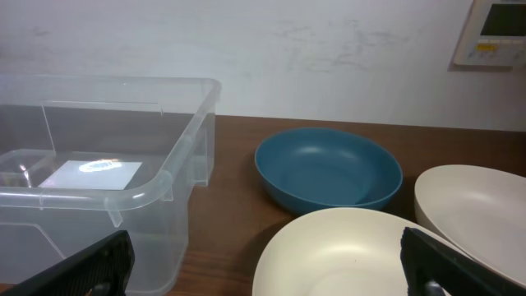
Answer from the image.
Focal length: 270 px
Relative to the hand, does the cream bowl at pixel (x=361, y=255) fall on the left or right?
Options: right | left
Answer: right
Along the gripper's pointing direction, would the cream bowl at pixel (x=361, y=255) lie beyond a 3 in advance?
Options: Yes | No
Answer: Yes
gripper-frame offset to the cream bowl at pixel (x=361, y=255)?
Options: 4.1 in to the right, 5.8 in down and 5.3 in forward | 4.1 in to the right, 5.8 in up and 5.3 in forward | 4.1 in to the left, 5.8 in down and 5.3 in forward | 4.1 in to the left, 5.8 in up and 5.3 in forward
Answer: 4.1 in to the right, 5.8 in down and 5.3 in forward
